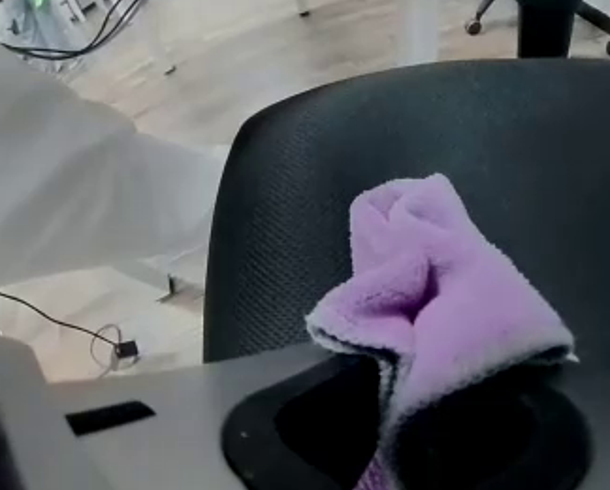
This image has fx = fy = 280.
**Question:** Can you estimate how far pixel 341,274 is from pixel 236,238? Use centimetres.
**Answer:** 6.3cm

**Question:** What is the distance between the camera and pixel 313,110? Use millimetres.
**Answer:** 162mm

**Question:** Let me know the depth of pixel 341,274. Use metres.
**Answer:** 0.130m

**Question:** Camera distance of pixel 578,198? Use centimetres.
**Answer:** 9.6cm

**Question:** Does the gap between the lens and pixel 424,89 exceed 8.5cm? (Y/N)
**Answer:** Y

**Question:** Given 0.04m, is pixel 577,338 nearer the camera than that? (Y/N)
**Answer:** N

